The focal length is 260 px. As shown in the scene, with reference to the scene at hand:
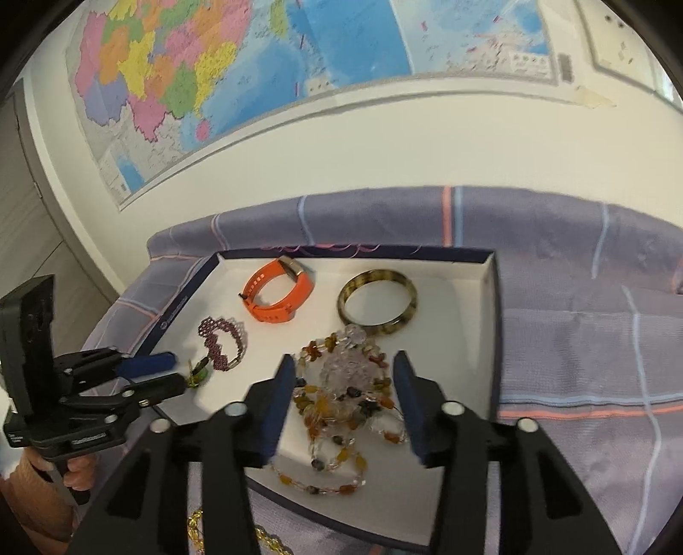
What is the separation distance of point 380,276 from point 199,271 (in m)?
0.21

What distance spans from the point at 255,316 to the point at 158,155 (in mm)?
380

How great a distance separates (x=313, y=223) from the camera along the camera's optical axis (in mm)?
295

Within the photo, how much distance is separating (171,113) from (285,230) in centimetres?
27.0

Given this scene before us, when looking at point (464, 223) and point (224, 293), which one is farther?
point (224, 293)

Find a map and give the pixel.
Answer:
[214, 86]

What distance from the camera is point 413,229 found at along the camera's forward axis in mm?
250

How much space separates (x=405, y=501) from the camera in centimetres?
10.1

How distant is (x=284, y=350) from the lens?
196mm

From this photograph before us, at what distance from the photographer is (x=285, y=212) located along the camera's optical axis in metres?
0.31

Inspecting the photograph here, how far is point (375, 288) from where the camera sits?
212 mm

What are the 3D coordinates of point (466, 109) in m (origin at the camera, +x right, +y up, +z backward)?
(0.108, 0.163, -0.168)

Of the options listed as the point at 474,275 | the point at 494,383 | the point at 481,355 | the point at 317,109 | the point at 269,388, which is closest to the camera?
the point at 269,388

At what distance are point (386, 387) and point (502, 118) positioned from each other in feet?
0.78

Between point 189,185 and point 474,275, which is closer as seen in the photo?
point 474,275

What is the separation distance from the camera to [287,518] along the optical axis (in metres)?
0.11

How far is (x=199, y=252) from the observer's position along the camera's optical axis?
418 millimetres

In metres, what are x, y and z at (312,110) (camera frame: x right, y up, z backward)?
(-0.031, 0.188, -0.218)
